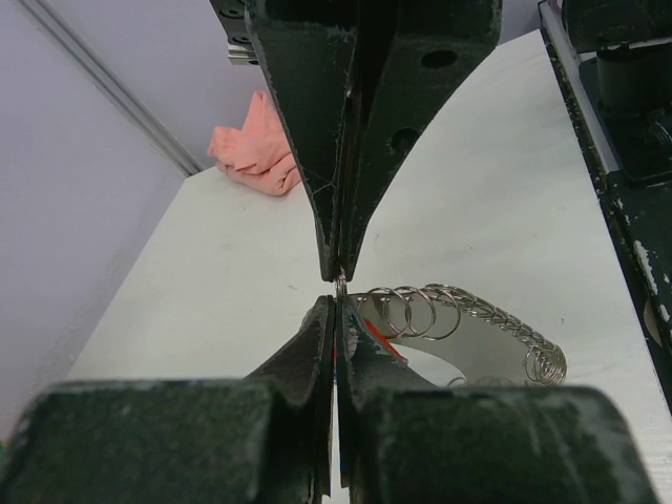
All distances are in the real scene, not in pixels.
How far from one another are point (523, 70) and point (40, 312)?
754mm

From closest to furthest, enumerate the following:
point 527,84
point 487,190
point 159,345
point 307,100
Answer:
point 307,100
point 487,190
point 527,84
point 159,345

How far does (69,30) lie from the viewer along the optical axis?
0.71 m

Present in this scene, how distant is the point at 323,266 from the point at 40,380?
24.73 inches

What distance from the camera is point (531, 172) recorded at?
15.45 inches

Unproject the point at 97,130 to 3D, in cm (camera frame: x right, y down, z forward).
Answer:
(-44.9, -22.1, 74.2)

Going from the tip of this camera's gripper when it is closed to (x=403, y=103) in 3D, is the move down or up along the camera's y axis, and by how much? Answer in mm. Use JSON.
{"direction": "up", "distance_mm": 55}

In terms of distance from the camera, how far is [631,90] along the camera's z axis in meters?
0.34

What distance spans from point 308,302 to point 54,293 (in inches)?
17.86

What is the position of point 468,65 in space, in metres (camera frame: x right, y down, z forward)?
(0.027, -0.039, 0.086)

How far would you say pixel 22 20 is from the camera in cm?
66.6

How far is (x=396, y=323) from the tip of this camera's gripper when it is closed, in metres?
0.04

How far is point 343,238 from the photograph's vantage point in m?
0.15

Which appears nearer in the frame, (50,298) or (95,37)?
(50,298)

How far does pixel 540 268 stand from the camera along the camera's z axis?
325 millimetres

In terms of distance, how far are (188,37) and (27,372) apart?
0.58m

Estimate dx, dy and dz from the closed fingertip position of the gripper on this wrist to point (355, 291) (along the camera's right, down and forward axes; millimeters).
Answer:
(15, 21, 261)

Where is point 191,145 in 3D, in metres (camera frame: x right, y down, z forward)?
(-0.323, -0.227, 0.874)

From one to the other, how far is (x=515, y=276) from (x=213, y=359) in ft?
1.06

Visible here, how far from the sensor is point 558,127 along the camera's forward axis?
414 millimetres

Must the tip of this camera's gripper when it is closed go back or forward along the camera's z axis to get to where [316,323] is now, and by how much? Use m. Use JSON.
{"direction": "back", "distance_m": 0.037}

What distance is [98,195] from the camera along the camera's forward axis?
28.35 inches

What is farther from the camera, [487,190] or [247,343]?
[247,343]

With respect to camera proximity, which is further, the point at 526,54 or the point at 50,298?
the point at 50,298

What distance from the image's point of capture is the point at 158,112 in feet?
2.69

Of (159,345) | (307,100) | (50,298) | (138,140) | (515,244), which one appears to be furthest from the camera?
(138,140)

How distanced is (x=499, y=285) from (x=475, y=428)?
32.4cm
